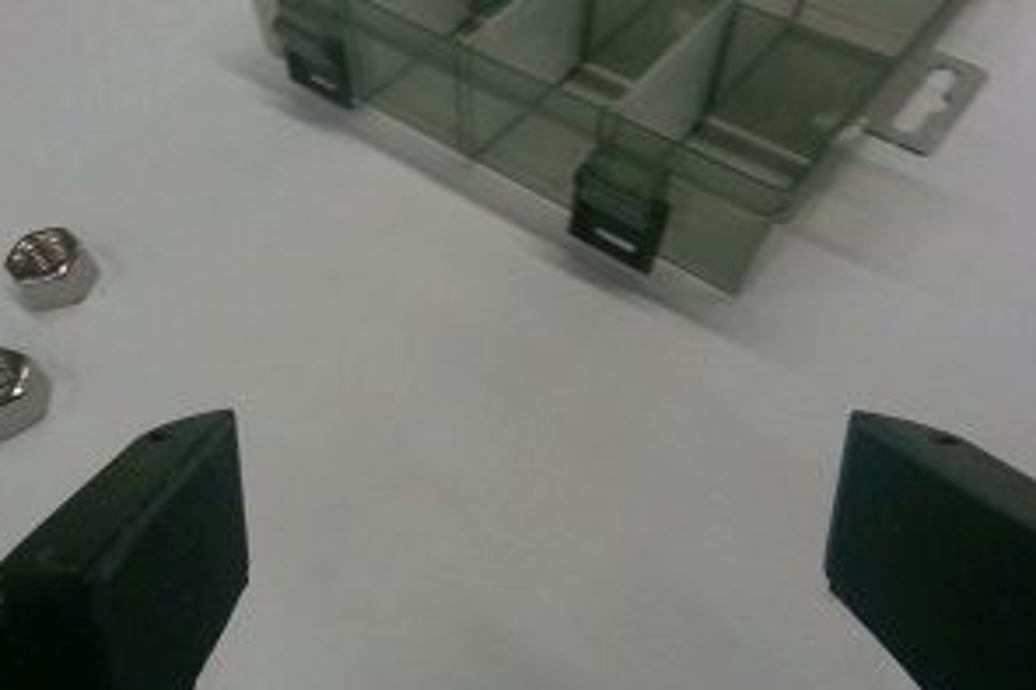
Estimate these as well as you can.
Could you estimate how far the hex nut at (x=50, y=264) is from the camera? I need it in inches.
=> 8.5 in.
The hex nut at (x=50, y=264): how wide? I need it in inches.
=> 0.8 in.
